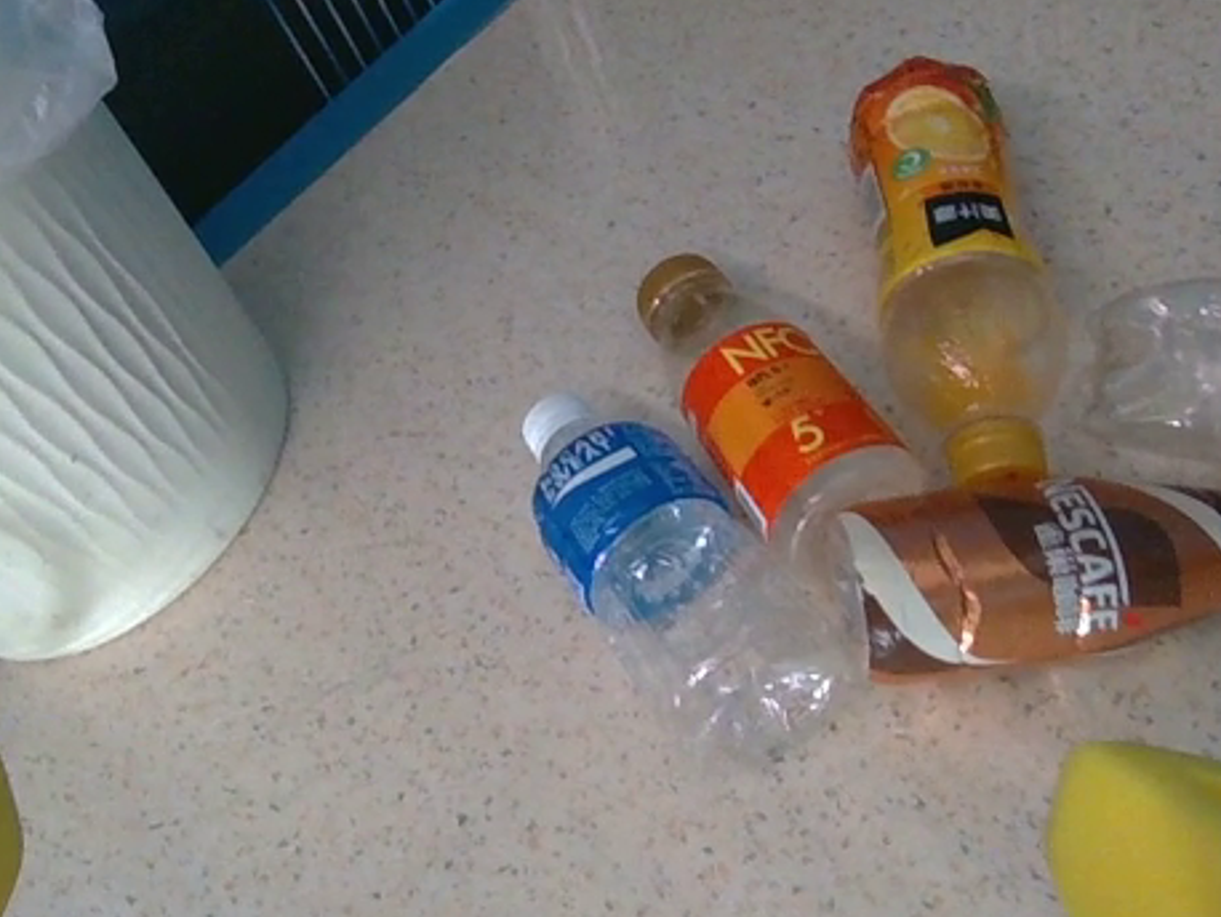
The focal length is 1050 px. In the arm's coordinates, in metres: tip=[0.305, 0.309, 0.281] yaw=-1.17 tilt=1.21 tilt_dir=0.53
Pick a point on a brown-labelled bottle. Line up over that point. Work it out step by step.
Brown-labelled bottle: pixel (1070, 574)
Spot straight below the gripper: below the image
Offset right in the image ~ 0.094 m
Offset up in the image ~ 0.126 m
Image right, in the arm's axes = (cos(yaw), sin(yaw)) = (cos(-1.17), sin(-1.17)) = (0.390, -0.921)
Image up, in the arm's axes = (-sin(yaw), cos(yaw)) = (0.921, 0.390)
Move = offset right * image right + offset up * image up = 0.094 * (0.390, -0.921) + 0.126 * (0.921, 0.390) = (0.153, -0.037) m
New position = tip + move = (0.305, 0.309) + (0.153, -0.037) = (0.458, 0.272) m
Distance to move = sqrt(0.153**2 + (-0.037)**2) = 0.157 m
Already lined up (within 0.02 m)? 0.157 >= 0.02, so no
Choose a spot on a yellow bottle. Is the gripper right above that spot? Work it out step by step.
Yellow bottle: pixel (950, 227)
Spot straight below the gripper: below the image
Offset right in the image ~ 0.098 m
Offset up in the image ~ 0.268 m
Image right, in the arm's axes = (cos(yaw), sin(yaw)) = (cos(-1.17), sin(-1.17)) = (0.390, -0.921)
Image up, in the arm's axes = (-sin(yaw), cos(yaw)) = (0.921, 0.390)
Move = offset right * image right + offset up * image up = 0.098 * (0.390, -0.921) + 0.268 * (0.921, 0.390) = (0.285, 0.014) m
New position = tip + move = (0.305, 0.309) + (0.285, 0.014) = (0.590, 0.323) m
Distance to move = sqrt(0.285**2 + 0.014**2) = 0.285 m
Lined up (within 0.02 m)? 0.285 >= 0.02, so no
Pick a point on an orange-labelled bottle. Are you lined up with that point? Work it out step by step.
Orange-labelled bottle: pixel (777, 414)
Spot straight below the gripper: below the image
Offset right in the image ~ 0.024 m
Offset up in the image ~ 0.202 m
Image right, in the arm's axes = (cos(yaw), sin(yaw)) = (cos(-1.17), sin(-1.17)) = (0.390, -0.921)
Image up, in the arm's axes = (-sin(yaw), cos(yaw)) = (0.921, 0.390)
Move = offset right * image right + offset up * image up = 0.024 * (0.390, -0.921) + 0.202 * (0.921, 0.390) = (0.195, 0.057) m
New position = tip + move = (0.305, 0.309) + (0.195, 0.057) = (0.500, 0.366) m
Distance to move = sqrt(0.195**2 + 0.057**2) = 0.203 m
Lined up (within 0.02 m)? 0.203 >= 0.02, so no
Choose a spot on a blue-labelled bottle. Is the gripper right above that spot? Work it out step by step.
Blue-labelled bottle: pixel (630, 534)
Spot straight below the gripper: below the image
Offset right in the image ~ -0.033 m
Offset up in the image ~ 0.166 m
Image right, in the arm's axes = (cos(yaw), sin(yaw)) = (cos(-1.17), sin(-1.17)) = (0.390, -0.921)
Image up, in the arm's axes = (-sin(yaw), cos(yaw)) = (0.921, 0.390)
Move = offset right * image right + offset up * image up = -0.033 * (0.390, -0.921) + 0.166 * (0.921, 0.390) = (0.140, 0.095) m
New position = tip + move = (0.305, 0.309) + (0.140, 0.095) = (0.445, 0.404) m
Distance to move = sqrt(0.140**2 + 0.095**2) = 0.169 m
Lined up (within 0.02 m)? 0.169 >= 0.02, so no
